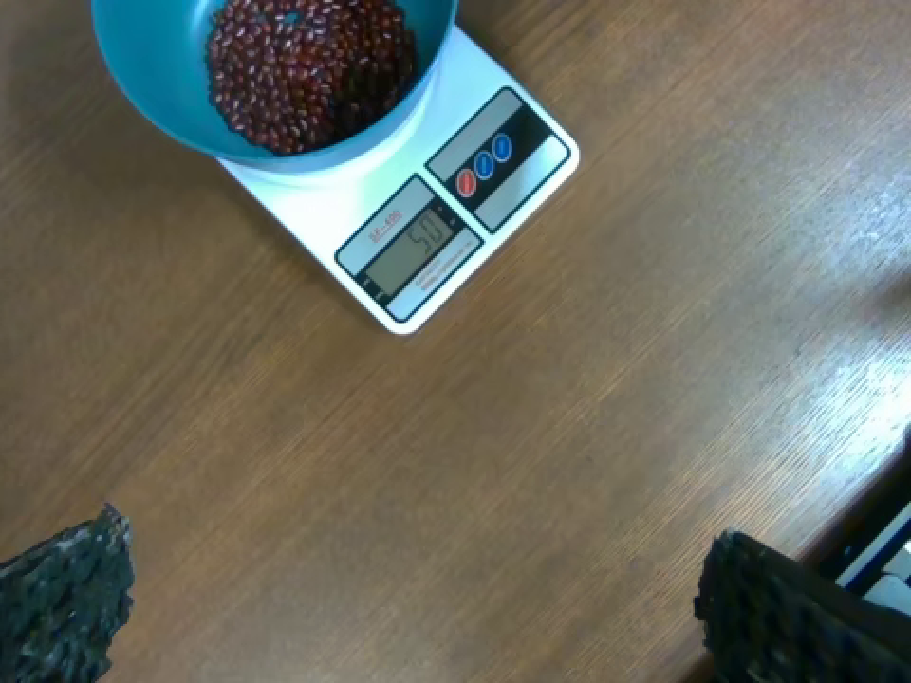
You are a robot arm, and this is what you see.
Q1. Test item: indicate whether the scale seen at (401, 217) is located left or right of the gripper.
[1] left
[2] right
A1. [1]

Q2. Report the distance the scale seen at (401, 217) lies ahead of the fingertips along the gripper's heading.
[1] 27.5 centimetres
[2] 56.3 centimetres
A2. [1]

